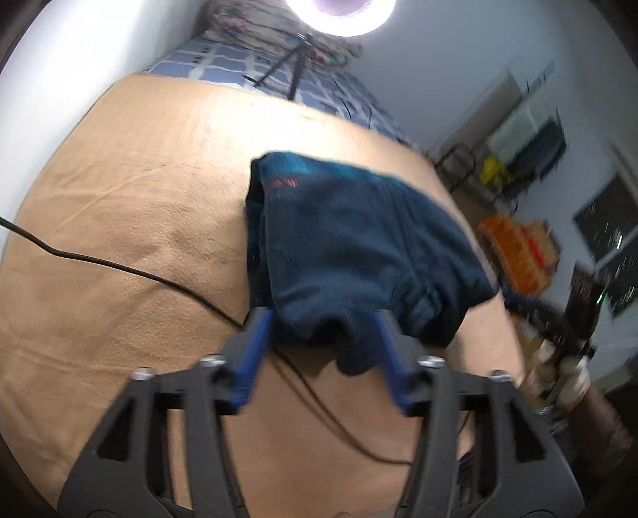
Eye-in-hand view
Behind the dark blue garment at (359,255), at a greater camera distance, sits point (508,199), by 200.9 cm.
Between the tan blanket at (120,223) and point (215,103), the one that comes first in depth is the tan blanket at (120,223).
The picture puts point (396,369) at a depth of 7.3 cm.
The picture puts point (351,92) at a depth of 94.9 cm.
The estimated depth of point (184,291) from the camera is 19.2 cm.
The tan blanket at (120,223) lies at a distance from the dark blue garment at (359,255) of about 23.0 cm.
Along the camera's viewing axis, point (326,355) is 22.8 cm out.
